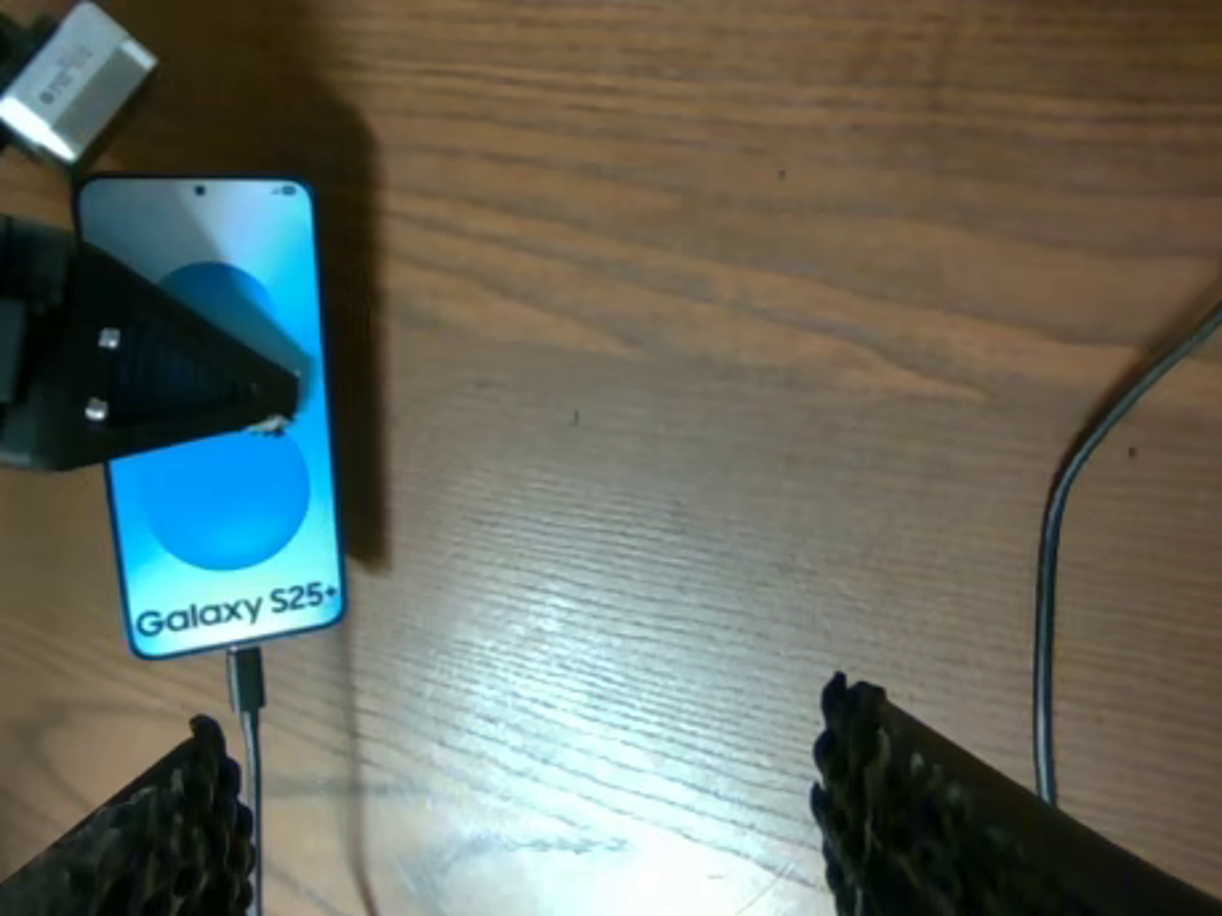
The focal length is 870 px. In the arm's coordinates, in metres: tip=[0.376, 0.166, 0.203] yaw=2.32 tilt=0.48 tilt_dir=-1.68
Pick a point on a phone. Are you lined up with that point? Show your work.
Phone: at (224, 515)
Where the gripper would land: (704, 536)
Error right in the image ≈ -0.152 m
Error up in the image ≈ 0.007 m
Image right, in the arm's axes = (cos(yaw), sin(yaw)) = (cos(2.32), sin(2.32)) = (-0.681, 0.732)
Image up, in the arm's axes = (-sin(yaw), cos(yaw)) = (-0.732, -0.681)
Move = error right × image right + error up × image up = -0.152 × (-0.681, 0.732) + 0.007 × (-0.732, -0.681) = (0.098, -0.116) m
New position = tip + move = (0.376, 0.166) + (0.098, -0.116) = (0.474, 0.050) m
Length of the move = √(0.098² + (-0.116)²) = 0.152 m
Lined up (within 0.02 m)? 0.152 ≥ 0.02, so no
